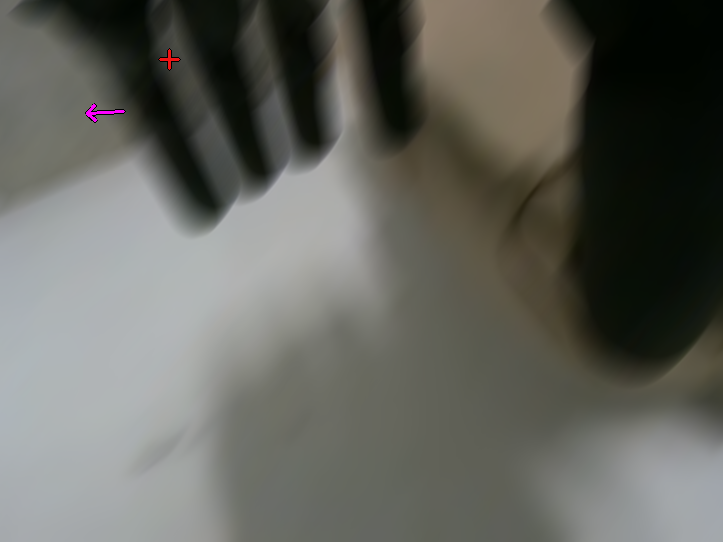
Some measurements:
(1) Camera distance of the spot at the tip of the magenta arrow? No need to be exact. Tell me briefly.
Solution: Approximately 26 inches.
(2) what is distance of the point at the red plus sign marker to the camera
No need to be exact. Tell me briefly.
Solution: Depth: 26 inches.
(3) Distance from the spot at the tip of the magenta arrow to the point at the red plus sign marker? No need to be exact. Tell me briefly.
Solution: About 5 inches.
